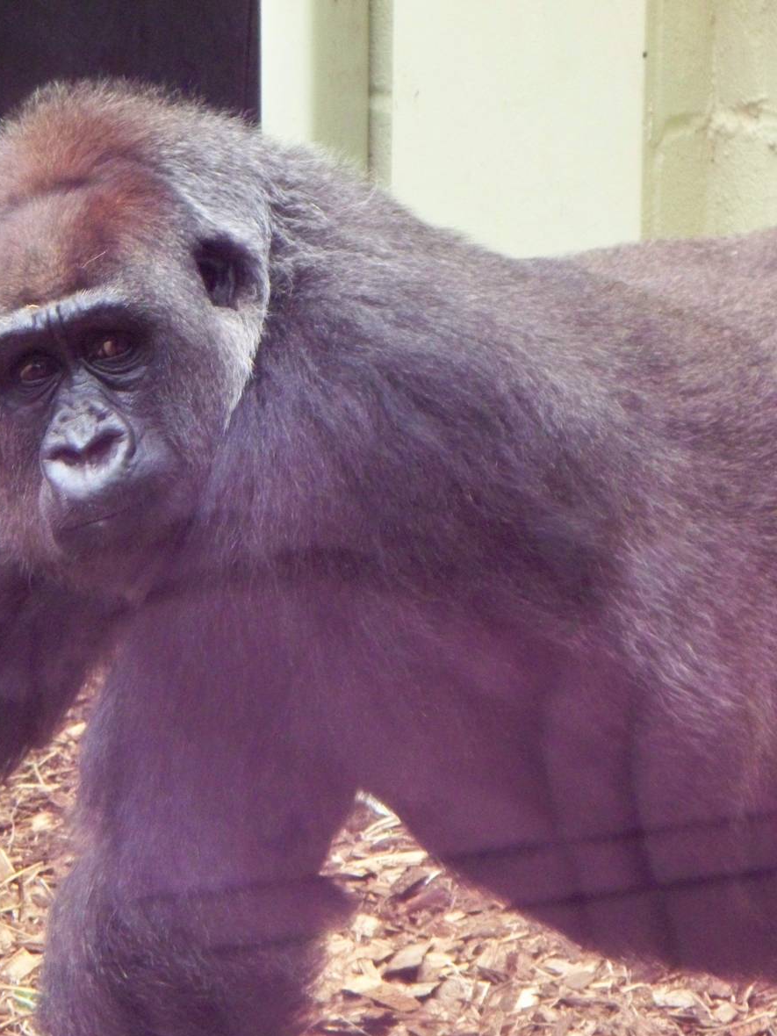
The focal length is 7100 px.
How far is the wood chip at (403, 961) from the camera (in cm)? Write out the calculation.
Edge pixels: (383, 977), (430, 943)
Physical span ~ 4.9 cm
Apparent span = sqrt((430 - 383)**2 + (977 - 943)**2) = 58 px
Distance = focal length * physical span / apparent span = 7100 * 4.9 / 58 = 599.8 cm
